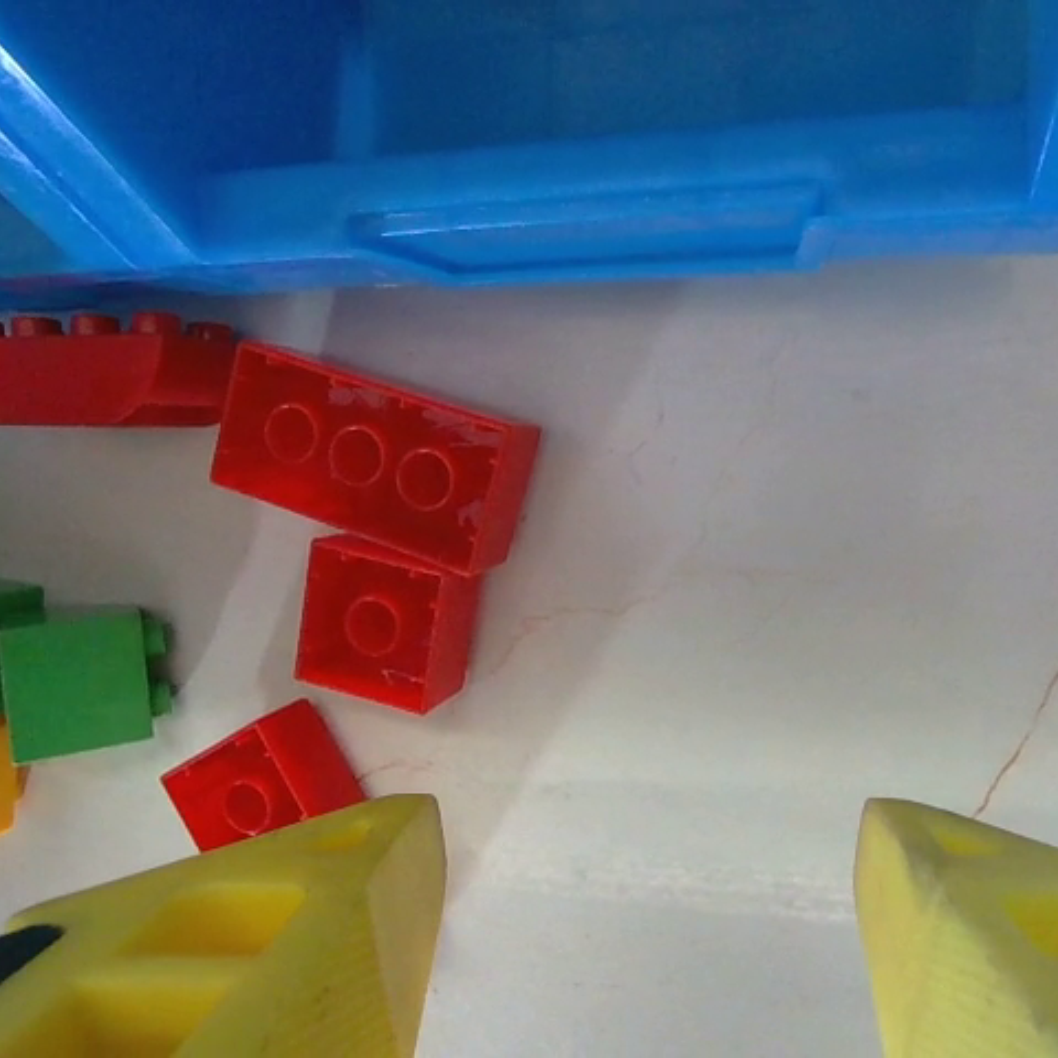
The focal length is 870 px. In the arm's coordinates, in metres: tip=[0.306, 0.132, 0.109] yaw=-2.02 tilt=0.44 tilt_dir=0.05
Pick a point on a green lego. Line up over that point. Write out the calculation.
Green lego: at (82, 693)
Where the gripper would land: (745, 648)
Offset right in the picture ≈ -0.154 m
Offset up in the picture ≈ -0.015 m
Picture right, in the arm's axes = (cos(yaw), sin(yaw)) = (cos(-2.02), sin(-2.02)) = (-0.434, -0.901)
Picture up, in the arm's axes = (-sin(yaw), cos(yaw)) = (0.901, -0.434)
Move = offset right × picture right + offset up × picture up = -0.154 × (-0.434, -0.901) + (-0.015) × (0.901, -0.434) = (0.053, 0.145) m
New position = tip + move = (0.306, 0.132) + (0.053, 0.145) = (0.359, 0.277) m
Distance to move = √(0.053² + 0.145²) = 0.154 m
Lined up already (within 0.02 m)? 0.154 ≥ 0.02, so no
